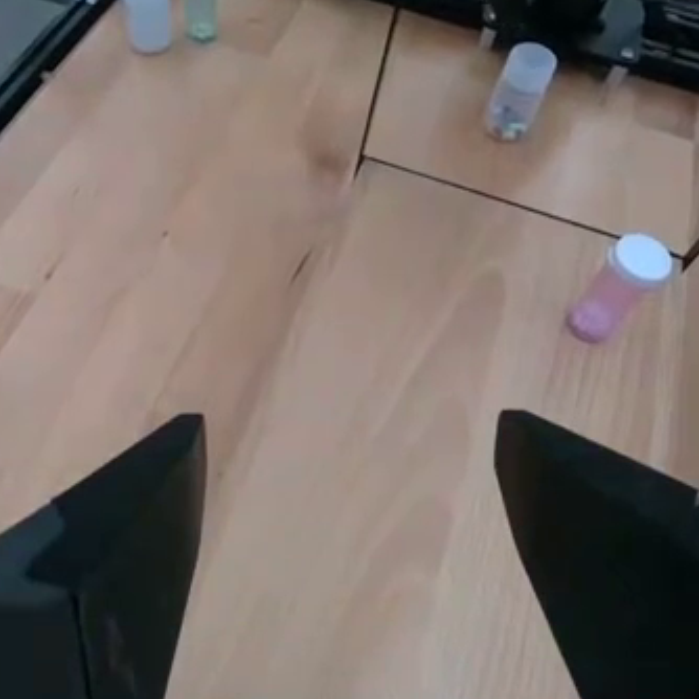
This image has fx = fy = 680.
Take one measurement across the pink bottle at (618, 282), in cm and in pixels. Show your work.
Actual size ~ 6.3 cm
Edges: (570, 329), (659, 244)
Size in pixels = sqrt((659 - 570)**2 + (329 - 244)**2) = 123 px
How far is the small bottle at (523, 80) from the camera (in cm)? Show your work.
Actual size ~ 6.8 cm
Edges: (498, 139), (539, 45)
Size in pixels = sqrt((539 - 498)**2 + (139 - 45)**2) = 103 px
Distance = focal length * actual size / size in pixels = 680 * 6.8 / 103 = 44.9 cm
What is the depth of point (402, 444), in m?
0.320
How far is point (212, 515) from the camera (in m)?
0.296
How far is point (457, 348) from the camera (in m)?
0.351
